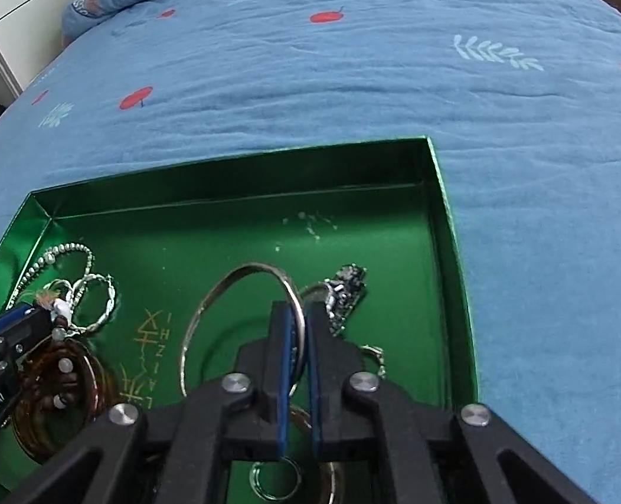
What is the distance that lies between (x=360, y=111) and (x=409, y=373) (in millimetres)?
193

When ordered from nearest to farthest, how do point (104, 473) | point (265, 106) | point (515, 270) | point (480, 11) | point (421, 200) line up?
point (104, 473) < point (515, 270) < point (421, 200) < point (265, 106) < point (480, 11)

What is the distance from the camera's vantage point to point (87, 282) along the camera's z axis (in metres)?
0.202

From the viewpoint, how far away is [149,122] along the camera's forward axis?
30.9 cm

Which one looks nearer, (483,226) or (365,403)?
(365,403)

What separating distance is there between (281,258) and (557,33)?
1.331ft

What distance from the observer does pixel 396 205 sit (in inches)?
7.43

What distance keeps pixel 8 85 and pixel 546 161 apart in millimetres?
1563

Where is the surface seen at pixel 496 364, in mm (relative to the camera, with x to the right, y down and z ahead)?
(78, 49, 134)

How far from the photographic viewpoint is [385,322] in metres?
0.156

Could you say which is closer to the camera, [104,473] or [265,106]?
[104,473]

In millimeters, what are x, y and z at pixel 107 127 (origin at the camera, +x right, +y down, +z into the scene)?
(-217, -128, 327)

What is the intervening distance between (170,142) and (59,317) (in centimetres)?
17.3

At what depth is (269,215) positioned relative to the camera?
203 millimetres

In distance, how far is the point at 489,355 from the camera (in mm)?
137

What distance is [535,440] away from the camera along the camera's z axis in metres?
0.110

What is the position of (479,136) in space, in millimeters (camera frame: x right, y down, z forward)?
(113, -74, 214)

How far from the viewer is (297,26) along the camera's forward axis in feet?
1.262

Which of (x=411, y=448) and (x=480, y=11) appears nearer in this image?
(x=411, y=448)

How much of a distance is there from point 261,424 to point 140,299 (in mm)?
142

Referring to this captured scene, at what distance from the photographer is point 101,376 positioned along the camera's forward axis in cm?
15.0

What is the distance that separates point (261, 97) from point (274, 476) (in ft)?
0.917

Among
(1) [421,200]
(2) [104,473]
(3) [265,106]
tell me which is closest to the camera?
(2) [104,473]
